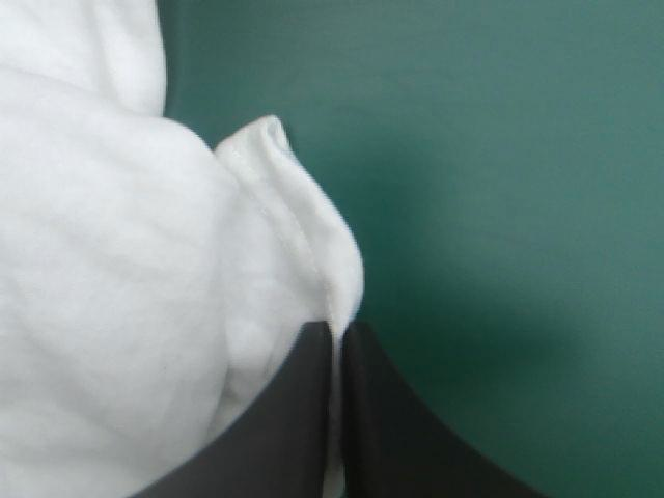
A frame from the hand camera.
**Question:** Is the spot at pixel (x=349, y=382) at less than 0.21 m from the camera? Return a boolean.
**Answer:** true

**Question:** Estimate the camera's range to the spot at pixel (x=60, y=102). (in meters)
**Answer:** 0.126

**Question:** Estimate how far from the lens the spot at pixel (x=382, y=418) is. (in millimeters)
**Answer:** 79

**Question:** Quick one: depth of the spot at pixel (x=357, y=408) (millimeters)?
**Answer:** 84

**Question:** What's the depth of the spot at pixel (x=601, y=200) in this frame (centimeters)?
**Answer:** 12.8

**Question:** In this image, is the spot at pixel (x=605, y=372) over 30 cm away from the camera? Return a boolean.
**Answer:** false

